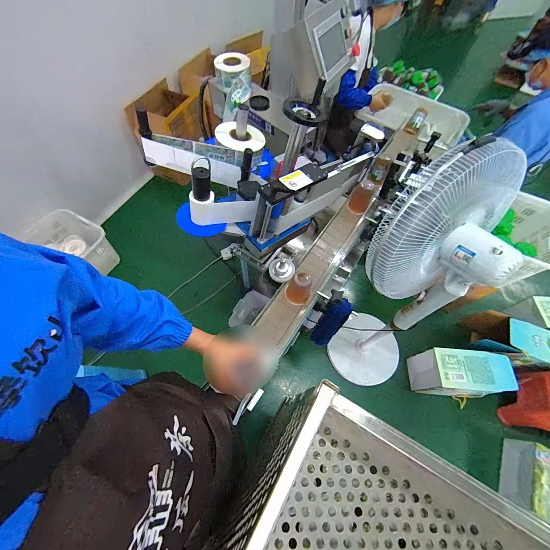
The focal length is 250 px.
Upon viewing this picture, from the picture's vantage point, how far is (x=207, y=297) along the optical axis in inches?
67.02

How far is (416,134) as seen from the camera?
132.7 cm

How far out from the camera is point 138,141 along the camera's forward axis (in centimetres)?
194.6

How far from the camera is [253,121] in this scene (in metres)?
1.146

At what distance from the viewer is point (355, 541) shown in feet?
1.280

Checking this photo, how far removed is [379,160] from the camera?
1080 mm

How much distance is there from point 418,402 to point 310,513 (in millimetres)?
1353

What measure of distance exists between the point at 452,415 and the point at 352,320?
0.725 m

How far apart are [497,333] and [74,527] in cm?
198.6

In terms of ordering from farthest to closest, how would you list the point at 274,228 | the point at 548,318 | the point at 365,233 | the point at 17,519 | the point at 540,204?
the point at 548,318, the point at 540,204, the point at 365,233, the point at 274,228, the point at 17,519

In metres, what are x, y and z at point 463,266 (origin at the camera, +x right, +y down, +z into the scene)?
(0.498, -0.023, 0.666)

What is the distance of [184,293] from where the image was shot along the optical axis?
68.00 inches

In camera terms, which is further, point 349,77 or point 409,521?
point 349,77

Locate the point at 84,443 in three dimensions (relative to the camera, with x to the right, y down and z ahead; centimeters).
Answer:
(-17.4, 15.4, 23.0)

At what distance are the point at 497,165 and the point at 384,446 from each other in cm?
64.3

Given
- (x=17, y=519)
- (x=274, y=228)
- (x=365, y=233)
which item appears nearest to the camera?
(x=17, y=519)

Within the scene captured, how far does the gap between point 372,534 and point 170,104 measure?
8.755ft

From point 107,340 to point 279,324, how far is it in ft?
1.635

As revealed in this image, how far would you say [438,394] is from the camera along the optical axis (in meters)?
1.469

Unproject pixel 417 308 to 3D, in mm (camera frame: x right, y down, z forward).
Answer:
(543, 129, 959)

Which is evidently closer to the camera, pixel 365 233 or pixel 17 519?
pixel 17 519

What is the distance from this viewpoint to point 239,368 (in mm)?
568
